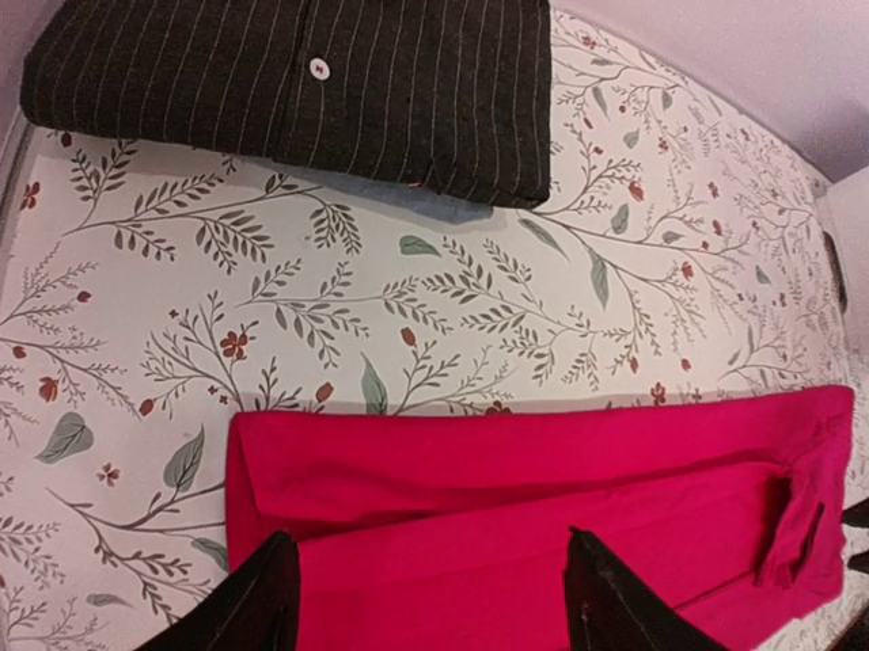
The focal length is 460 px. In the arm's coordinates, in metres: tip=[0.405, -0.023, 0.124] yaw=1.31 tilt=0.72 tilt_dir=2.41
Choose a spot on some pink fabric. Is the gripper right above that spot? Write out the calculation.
Pink fabric: at (429, 522)
Where the gripper would land: (342, 480)
Gap right in the image ≈ 0.039 m
Gap up in the image ≈ -0.021 m
Image right, in the arm's axes = (cos(yaw), sin(yaw)) = (cos(1.31), sin(1.31)) = (0.258, 0.966)
Image up, in the arm's axes = (-sin(yaw), cos(yaw)) = (-0.966, 0.258)
Move = gap right × image right + gap up × image up = 0.039 × (0.258, 0.966) + (-0.021) × (-0.966, 0.258) = (0.030, 0.032) m
Goal = tip + move = (0.405, -0.023) + (0.030, 0.032) = (0.435, 0.009) m
Length of the move = √(0.030² + 0.032²) = 0.044 m
Lined up (within 0.02 m)? 0.044 ≥ 0.02, so no
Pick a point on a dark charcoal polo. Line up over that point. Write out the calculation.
Dark charcoal polo: at (405, 91)
Where the gripper would land: (342, 480)
Gap right in the image ≈ 0.018 m
Gap up in the image ≈ 0.181 m
Image right, in the arm's axes = (cos(yaw), sin(yaw)) = (cos(1.31), sin(1.31)) = (0.258, 0.966)
Image up, in the arm's axes = (-sin(yaw), cos(yaw)) = (-0.966, 0.258)
Move = gap right × image right + gap up × image up = 0.018 × (0.258, 0.966) + 0.181 × (-0.966, 0.258) = (-0.170, 0.064) m
Goal = tip + move = (0.405, -0.023) + (-0.170, 0.064) = (0.235, 0.041) m
Length of the move = √((-0.170)² + 0.064²) = 0.182 m
Lined up before the move (within 0.02 m)? 0.182 ≥ 0.02, so no
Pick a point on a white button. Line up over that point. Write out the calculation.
White button: at (318, 67)
Where the gripper would land: (342, 480)
Gap right in the image ≈ -0.025 m
Gap up in the image ≈ 0.183 m
Image right, in the arm's axes = (cos(yaw), sin(yaw)) = (cos(1.31), sin(1.31)) = (0.258, 0.966)
Image up, in the arm's axes = (-sin(yaw), cos(yaw)) = (-0.966, 0.258)
Move = gap right × image right + gap up × image up = -0.025 × (0.258, 0.966) + 0.183 × (-0.966, 0.258) = (-0.183, 0.023) m
Goal = tip + move = (0.405, -0.023) + (-0.183, 0.023) = (0.222, 0.000) m
Length of the move = √((-0.183)² + 0.023²) = 0.184 m
Lined up before the move (within 0.02 m)? 0.184 ≥ 0.02, so no
